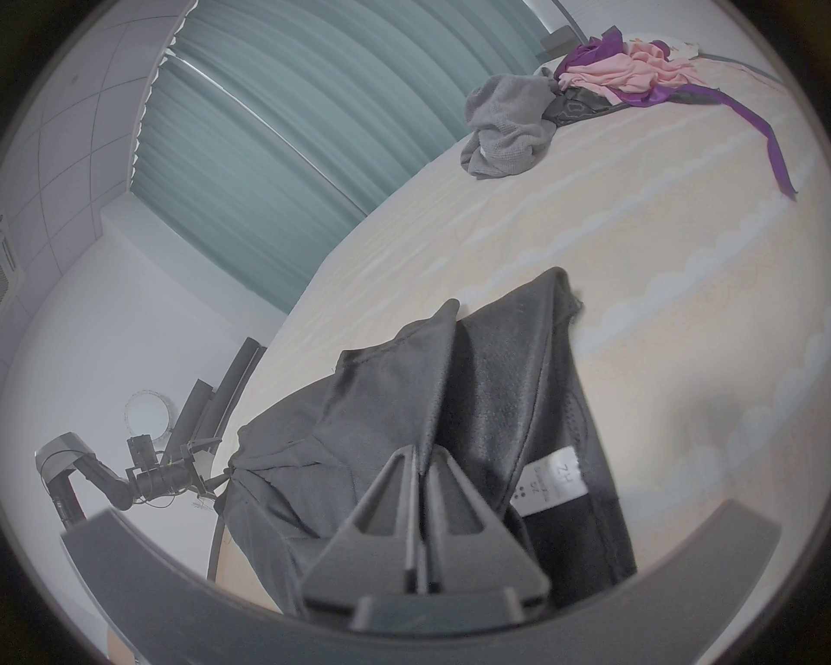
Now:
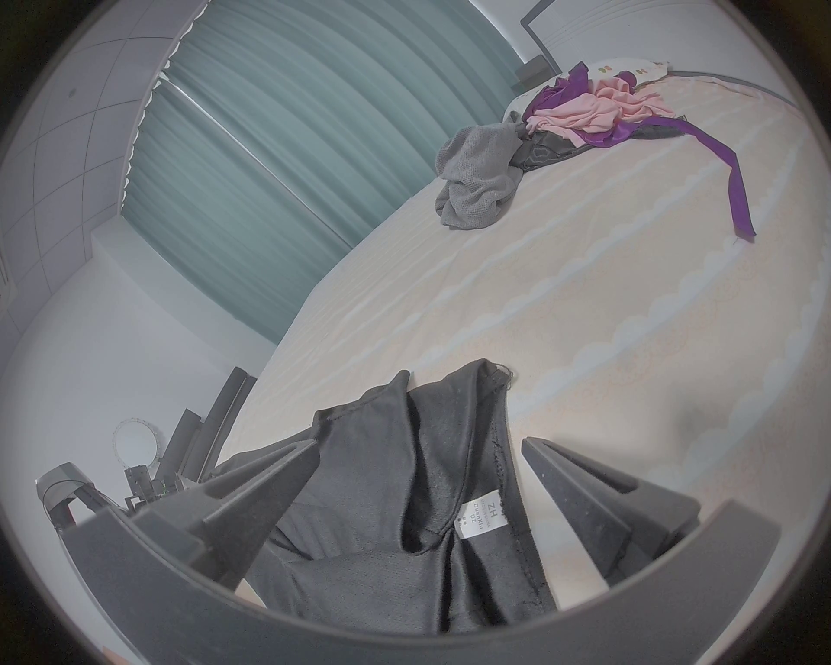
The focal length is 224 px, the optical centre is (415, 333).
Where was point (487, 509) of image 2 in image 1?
[556, 474]
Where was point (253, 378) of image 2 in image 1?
[264, 348]
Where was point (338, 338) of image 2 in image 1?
[353, 294]
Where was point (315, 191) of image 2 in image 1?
[329, 157]
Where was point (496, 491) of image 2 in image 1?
[569, 449]
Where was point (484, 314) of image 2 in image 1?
[529, 249]
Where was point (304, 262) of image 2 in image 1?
[317, 231]
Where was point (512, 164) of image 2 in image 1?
[545, 117]
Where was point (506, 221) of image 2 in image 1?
[543, 166]
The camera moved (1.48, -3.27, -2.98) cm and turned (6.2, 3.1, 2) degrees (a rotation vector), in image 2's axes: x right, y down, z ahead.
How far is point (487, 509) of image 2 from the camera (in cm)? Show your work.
In image 1: (556, 474)
Lens distortion: too large to triangulate
Depth ≈ 9.8 cm
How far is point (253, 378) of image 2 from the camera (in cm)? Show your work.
In image 1: (264, 348)
Lens distortion: too large to triangulate
Depth ≈ 202.2 cm
